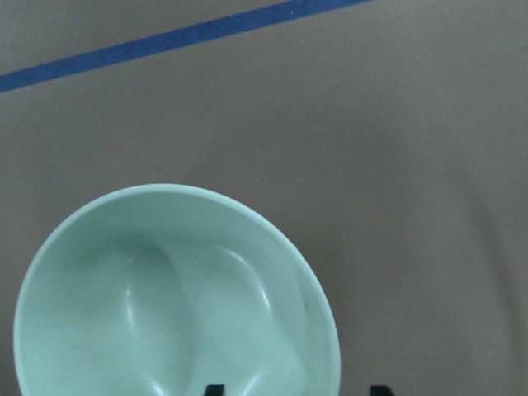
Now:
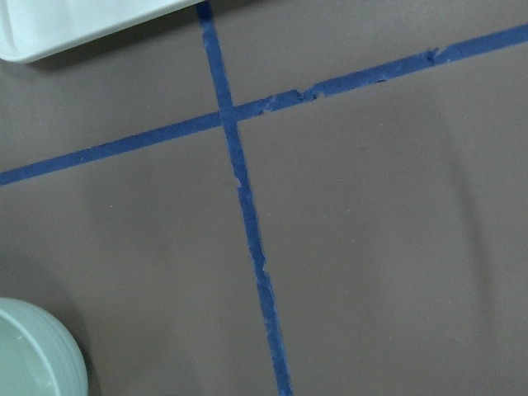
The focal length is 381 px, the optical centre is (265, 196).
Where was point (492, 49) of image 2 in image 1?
out of view
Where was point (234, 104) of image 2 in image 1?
out of view
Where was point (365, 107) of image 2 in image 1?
out of view
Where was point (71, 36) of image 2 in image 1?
out of view
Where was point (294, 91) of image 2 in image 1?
out of view
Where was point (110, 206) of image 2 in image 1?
[339, 78]
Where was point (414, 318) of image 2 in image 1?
out of view
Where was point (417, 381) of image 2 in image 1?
out of view
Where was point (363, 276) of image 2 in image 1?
out of view
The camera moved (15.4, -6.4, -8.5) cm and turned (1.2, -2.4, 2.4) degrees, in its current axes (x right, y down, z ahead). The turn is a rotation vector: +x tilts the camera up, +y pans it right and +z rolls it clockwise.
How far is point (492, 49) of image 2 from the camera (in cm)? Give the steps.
Same point in image 1: out of view, so can't triangulate
Depth: about 22.1 cm
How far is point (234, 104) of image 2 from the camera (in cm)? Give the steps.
Same point in image 1: out of view, so can't triangulate
Depth: about 25.4 cm
